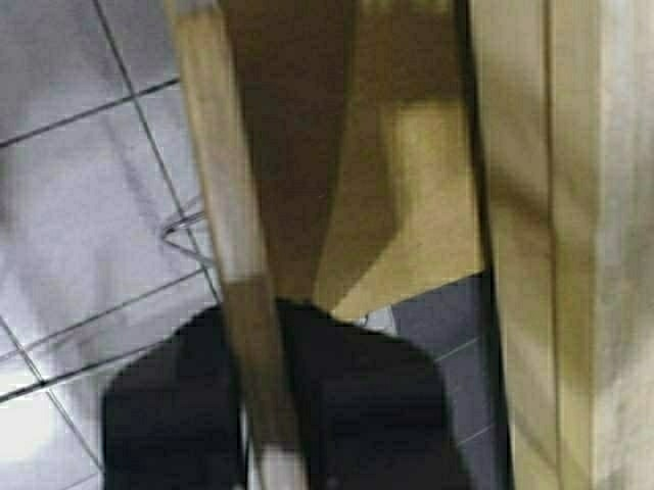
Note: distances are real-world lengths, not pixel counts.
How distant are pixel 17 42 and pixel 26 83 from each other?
0.044 m

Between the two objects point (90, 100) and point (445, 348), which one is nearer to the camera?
point (90, 100)

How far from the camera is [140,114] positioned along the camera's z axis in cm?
83.1

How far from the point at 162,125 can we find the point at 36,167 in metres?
0.158

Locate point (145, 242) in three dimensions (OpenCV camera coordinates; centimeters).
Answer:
(-24.0, -2.7, 90.1)

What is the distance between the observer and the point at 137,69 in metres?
0.806

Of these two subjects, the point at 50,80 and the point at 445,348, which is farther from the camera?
the point at 445,348

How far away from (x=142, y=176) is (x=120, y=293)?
167 mm

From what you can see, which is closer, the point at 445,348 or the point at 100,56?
the point at 100,56

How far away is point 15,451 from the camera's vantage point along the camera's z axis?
93.2 centimetres

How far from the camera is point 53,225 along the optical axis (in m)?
0.836

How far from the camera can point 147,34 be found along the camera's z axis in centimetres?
79.4

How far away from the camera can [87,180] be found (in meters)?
0.834

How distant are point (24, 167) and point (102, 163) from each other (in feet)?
0.292

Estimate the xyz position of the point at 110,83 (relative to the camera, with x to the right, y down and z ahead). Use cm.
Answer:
(-25.4, -21.2, 79.9)

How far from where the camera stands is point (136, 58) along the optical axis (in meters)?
0.800

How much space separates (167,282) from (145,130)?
215 millimetres

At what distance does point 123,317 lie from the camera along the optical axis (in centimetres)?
93.1

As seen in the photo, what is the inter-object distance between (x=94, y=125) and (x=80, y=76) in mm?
59

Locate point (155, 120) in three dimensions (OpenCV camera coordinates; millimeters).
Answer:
(-212, -177, 842)

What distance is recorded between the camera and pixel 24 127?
776mm
